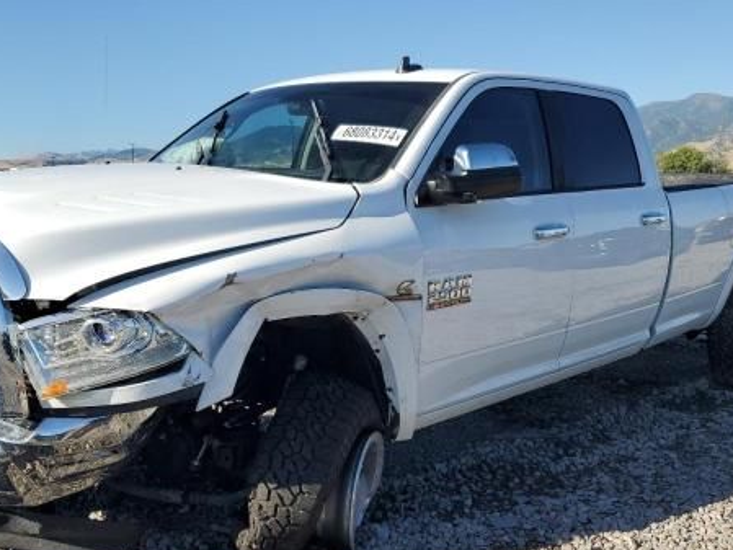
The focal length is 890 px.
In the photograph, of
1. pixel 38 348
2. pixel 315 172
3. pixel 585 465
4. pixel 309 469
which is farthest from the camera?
pixel 585 465

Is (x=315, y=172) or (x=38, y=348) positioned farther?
(x=315, y=172)

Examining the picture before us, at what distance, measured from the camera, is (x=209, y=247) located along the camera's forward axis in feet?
9.38

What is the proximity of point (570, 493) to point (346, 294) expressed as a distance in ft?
5.81

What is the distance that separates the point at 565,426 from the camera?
17.5ft

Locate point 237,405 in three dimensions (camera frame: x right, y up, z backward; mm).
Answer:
(-483, -489, -3307)

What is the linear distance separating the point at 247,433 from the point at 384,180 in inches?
44.2

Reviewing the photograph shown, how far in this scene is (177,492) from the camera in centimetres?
307

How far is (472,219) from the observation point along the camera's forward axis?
3795 millimetres

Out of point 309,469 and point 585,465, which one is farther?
point 585,465

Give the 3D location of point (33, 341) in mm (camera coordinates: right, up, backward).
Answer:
(-955, -191, -2514)

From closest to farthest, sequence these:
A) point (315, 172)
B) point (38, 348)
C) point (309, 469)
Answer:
point (38, 348) < point (309, 469) < point (315, 172)

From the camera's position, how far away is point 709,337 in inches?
252

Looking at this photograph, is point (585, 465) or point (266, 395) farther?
point (585, 465)

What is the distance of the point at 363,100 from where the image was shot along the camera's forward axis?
415 centimetres

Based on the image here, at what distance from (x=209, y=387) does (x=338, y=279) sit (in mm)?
689

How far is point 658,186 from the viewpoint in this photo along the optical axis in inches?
211

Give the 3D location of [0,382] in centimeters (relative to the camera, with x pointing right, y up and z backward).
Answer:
(-108, -32, -257)

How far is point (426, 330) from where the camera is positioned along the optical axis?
11.7ft

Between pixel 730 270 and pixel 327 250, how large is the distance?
4046 mm

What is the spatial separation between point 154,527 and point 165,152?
2.18m

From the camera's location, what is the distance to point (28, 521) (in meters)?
2.83

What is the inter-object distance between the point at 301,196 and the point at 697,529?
7.37 feet
